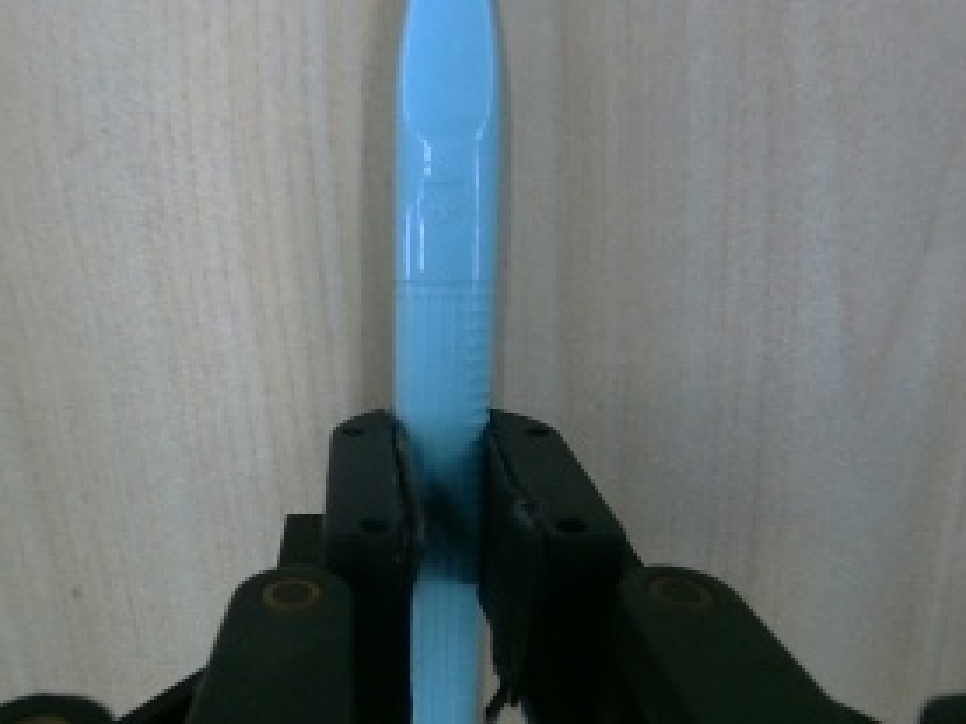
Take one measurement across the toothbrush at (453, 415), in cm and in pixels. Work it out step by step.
Physical size ≈ 1.0 cm
Edges: (399, 415), (486, 416)
Size in the image = √((486 − 399)² + (416 − 415)²) = 87 px
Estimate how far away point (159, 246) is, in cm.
10.5
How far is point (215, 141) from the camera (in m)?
0.100
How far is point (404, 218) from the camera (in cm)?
8.3
